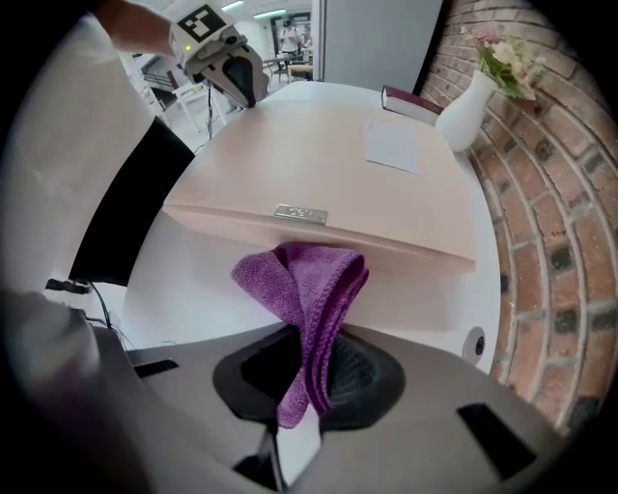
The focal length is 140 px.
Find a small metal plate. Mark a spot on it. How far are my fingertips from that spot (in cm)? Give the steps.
Where the fingertips would meet: at (301, 316), depth ≈ 10.7 cm
Small metal plate: at (319, 216), depth ≈ 10.0 cm
Ahead = object depth - fingertip depth = 10.0 - 10.7 = -0.7 cm
Right of the fingertips ≈ 1.3 cm
Down from the fingertips ≈ -7.5 cm
Straight-line distance = √(ahead² + right² + down²) = √((-0.7)² + 1.3² + (-7.5)²) = 7.6 cm
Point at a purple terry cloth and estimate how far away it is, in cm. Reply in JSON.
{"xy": [307, 284], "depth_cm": 9.8}
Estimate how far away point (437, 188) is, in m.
0.11
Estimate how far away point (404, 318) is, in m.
0.13
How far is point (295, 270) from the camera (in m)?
0.11
